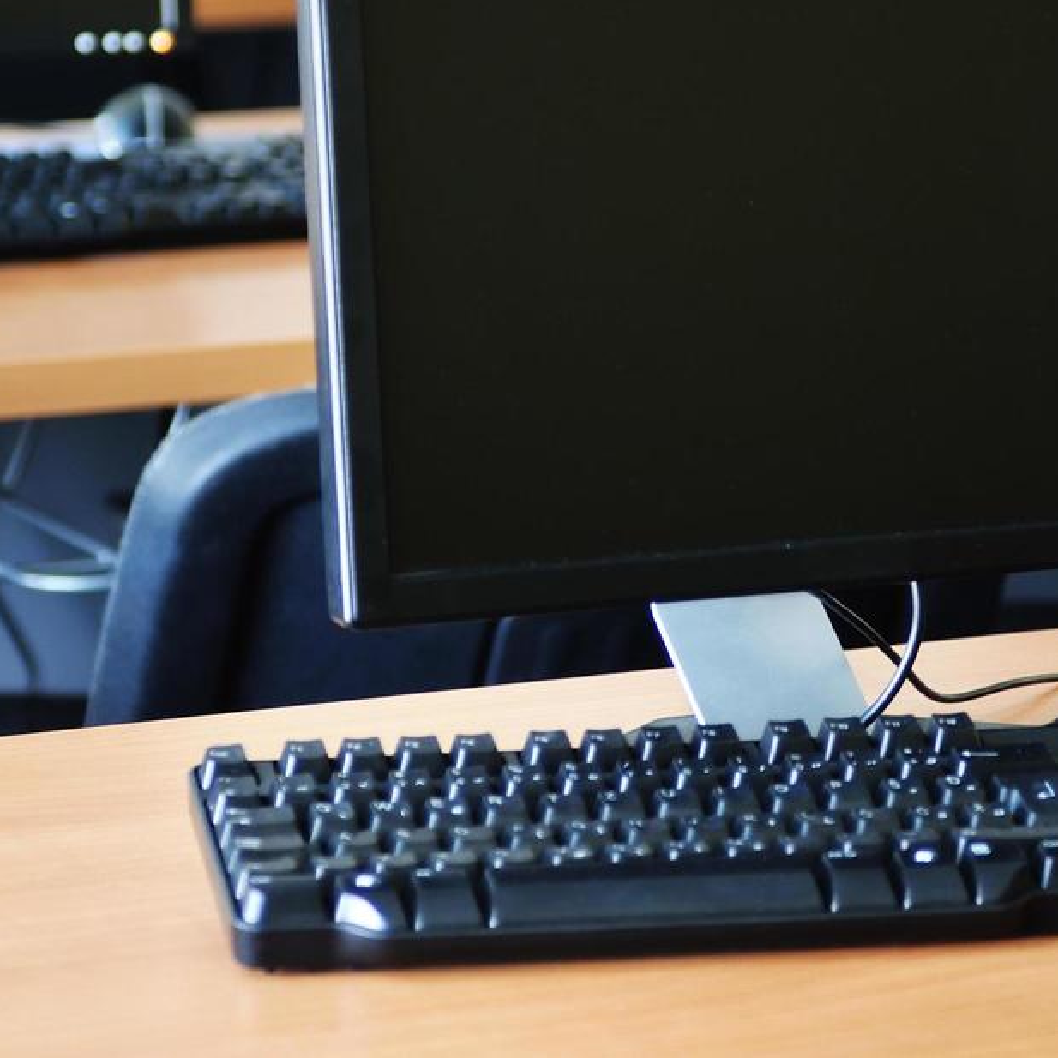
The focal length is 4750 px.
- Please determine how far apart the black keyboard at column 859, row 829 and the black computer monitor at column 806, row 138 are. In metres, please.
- 0.25 metres
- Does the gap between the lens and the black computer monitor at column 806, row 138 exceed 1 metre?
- yes
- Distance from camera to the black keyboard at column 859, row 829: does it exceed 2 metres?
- no
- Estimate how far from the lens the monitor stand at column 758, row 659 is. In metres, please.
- 1.64 metres
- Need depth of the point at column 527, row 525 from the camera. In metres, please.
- 1.57 metres
